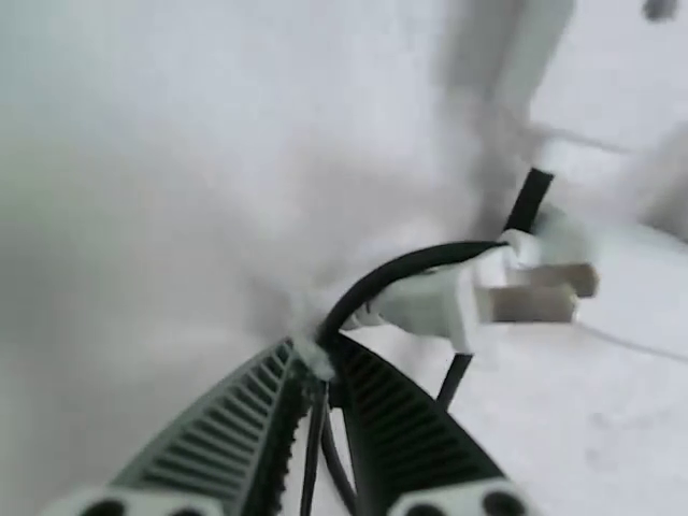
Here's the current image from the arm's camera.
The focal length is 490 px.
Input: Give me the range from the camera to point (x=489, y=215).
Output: About 15.3cm from the camera.
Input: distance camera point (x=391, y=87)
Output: 13.4cm, roughly.
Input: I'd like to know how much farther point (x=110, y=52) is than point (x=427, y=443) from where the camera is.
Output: The gap is 3.5cm.
